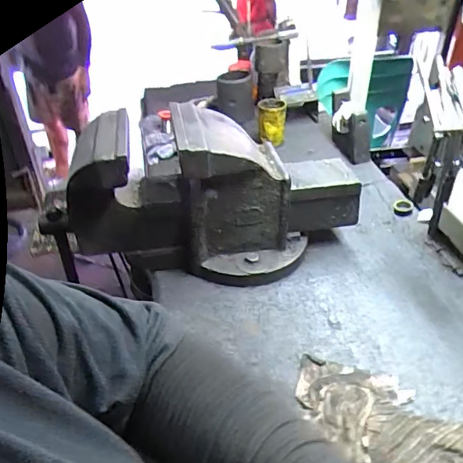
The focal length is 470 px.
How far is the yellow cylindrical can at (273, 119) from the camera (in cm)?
129.5
